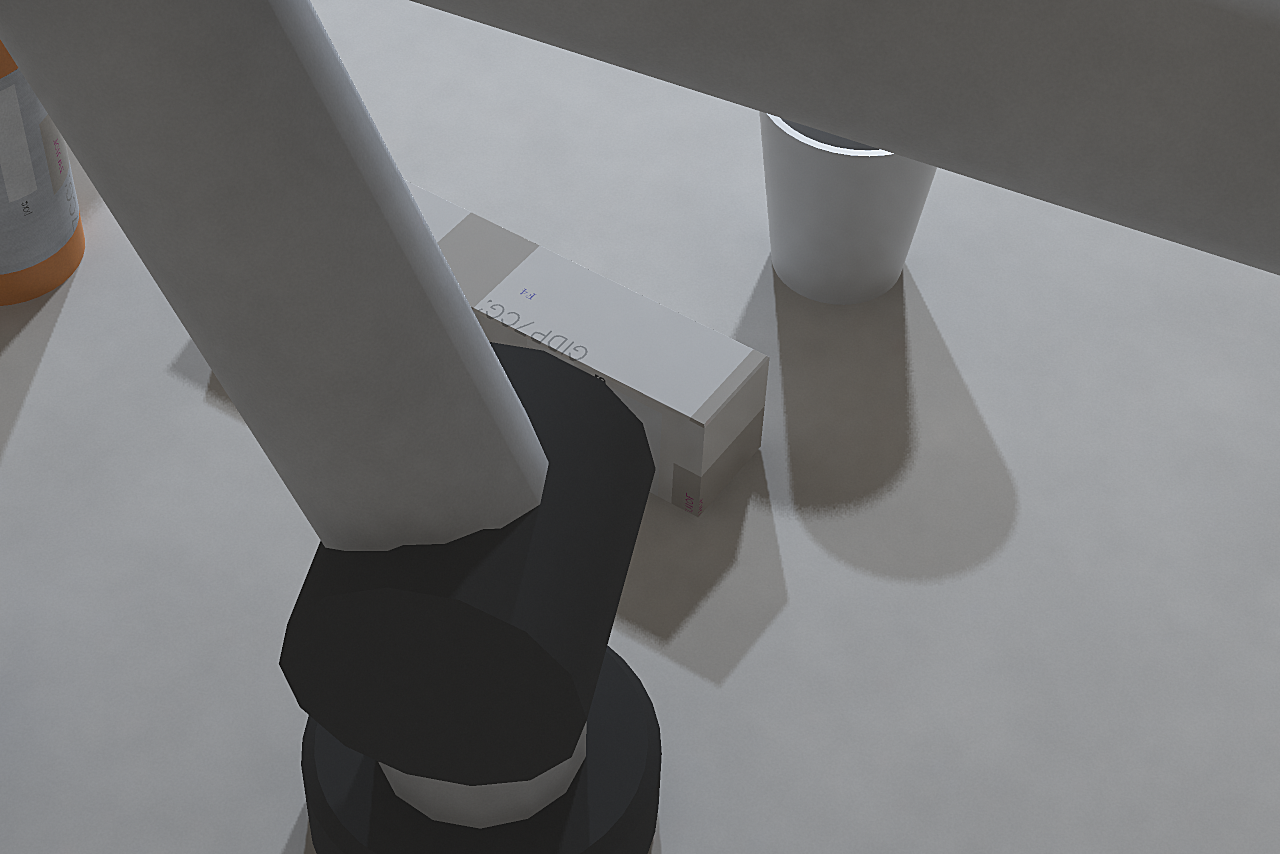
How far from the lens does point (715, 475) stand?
74.3cm

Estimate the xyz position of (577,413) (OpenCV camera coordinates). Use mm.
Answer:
(-16, -3, 578)

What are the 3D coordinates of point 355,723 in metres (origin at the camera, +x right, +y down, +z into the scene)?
(-0.072, 0.075, 0.574)

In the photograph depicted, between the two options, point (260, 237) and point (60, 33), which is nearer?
point (60, 33)

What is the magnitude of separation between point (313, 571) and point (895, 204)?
0.300 meters

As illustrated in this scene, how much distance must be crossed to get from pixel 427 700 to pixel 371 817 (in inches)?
3.06

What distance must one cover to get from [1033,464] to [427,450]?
0.999 ft

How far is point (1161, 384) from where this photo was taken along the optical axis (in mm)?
796

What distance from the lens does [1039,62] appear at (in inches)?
16.14

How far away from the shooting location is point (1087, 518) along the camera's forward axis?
0.752m

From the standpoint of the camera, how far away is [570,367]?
0.586 metres

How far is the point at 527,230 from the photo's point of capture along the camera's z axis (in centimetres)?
84.1

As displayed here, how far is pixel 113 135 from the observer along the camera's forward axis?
46.2 centimetres

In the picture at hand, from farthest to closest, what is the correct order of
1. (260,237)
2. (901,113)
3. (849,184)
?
(849,184) → (260,237) → (901,113)

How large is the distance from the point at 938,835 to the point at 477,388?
226 millimetres

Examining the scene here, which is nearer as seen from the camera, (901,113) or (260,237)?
(901,113)

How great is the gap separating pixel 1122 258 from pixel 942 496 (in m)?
0.143

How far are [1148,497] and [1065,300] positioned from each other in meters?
0.096

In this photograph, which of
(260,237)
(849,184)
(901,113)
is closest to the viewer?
(901,113)

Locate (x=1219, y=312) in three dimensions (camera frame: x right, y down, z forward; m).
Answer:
(0.210, -0.042, 0.822)

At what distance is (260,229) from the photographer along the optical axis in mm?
477

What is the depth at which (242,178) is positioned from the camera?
18.46 inches

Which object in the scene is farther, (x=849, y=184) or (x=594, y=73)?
(x=594, y=73)
